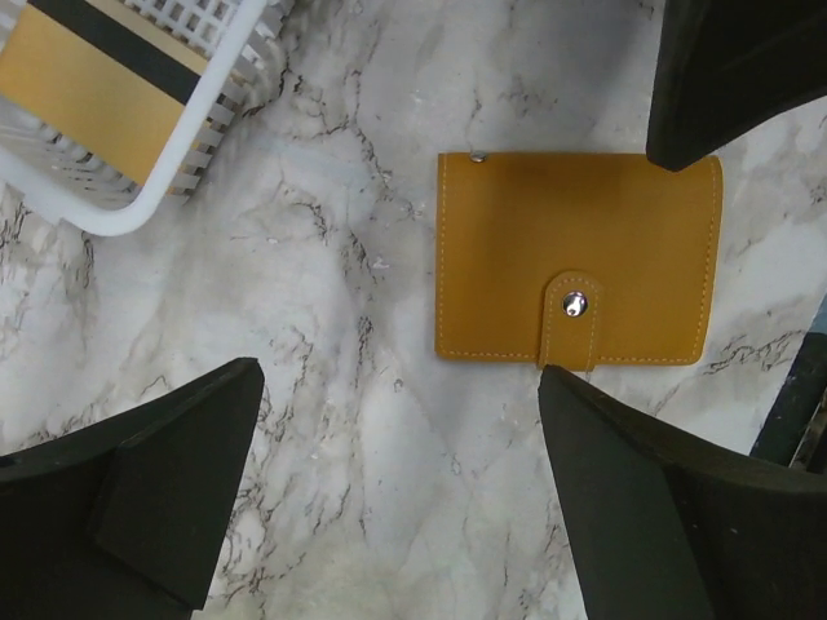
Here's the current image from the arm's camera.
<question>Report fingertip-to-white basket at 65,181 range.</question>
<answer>141 mm</answer>
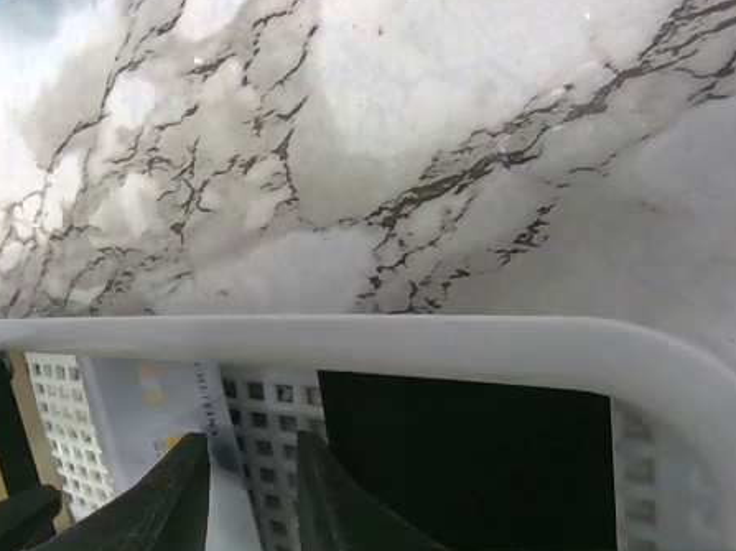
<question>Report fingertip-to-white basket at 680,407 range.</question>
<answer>86 mm</answer>
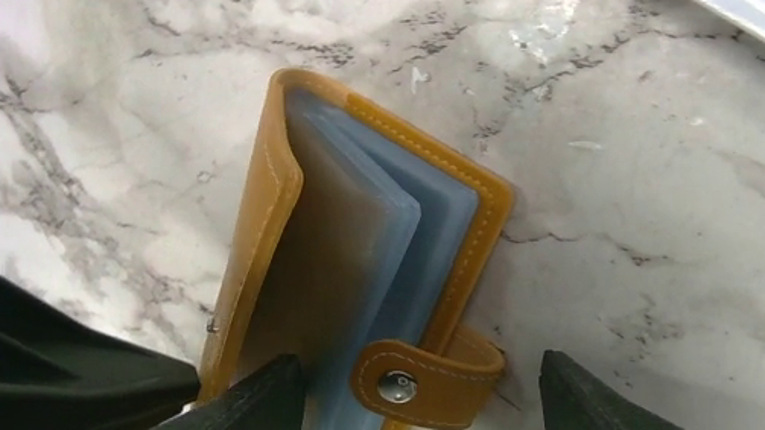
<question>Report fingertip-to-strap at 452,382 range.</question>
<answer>10 mm</answer>
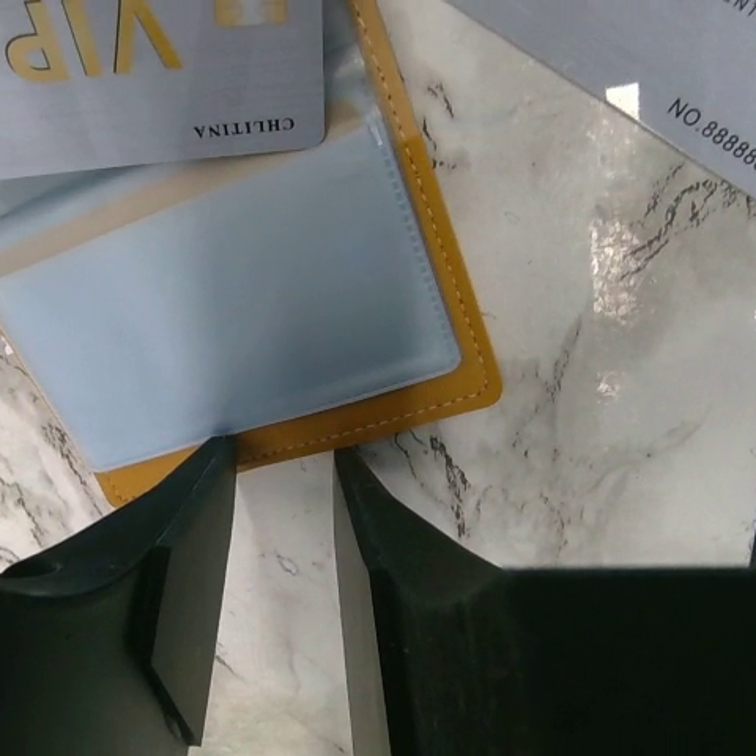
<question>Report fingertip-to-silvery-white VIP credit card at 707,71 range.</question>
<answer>113 mm</answer>
